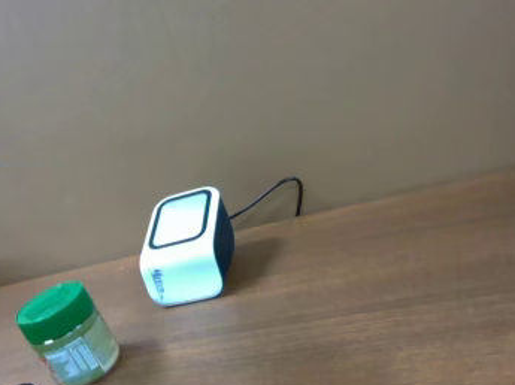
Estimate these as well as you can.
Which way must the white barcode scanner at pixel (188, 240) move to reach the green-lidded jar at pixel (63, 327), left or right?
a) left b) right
a
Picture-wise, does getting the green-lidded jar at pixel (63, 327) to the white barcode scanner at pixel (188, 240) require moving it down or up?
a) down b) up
b
